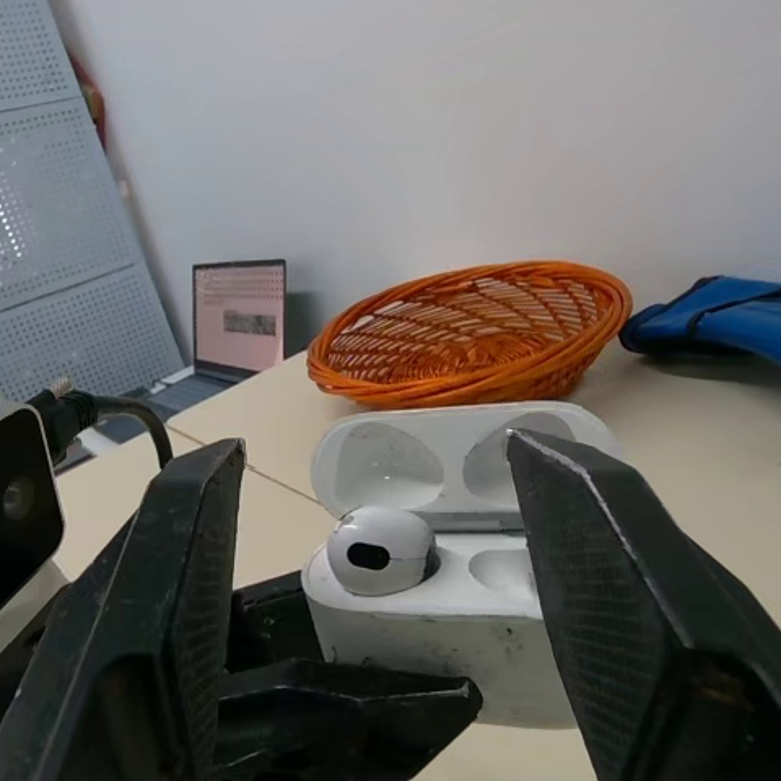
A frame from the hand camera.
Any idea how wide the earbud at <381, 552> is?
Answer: 1.8 cm
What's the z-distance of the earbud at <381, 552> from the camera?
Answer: 10.4 cm
